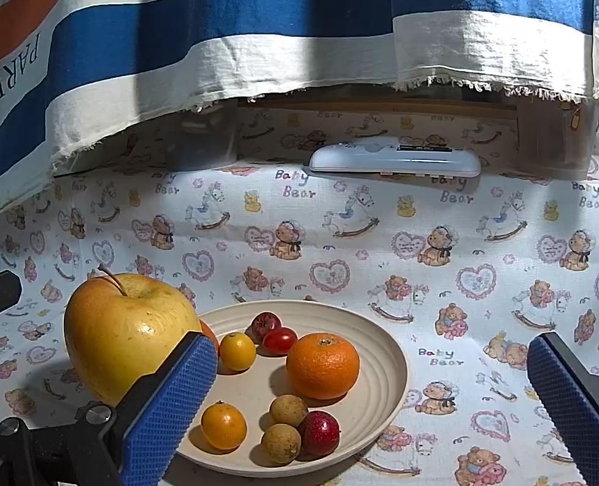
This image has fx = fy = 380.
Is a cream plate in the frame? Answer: Yep.
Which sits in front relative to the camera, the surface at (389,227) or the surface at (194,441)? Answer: The surface at (194,441).
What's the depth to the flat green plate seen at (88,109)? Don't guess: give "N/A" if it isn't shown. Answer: N/A
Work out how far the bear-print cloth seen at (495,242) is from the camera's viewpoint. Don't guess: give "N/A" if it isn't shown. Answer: About 29.2 cm.
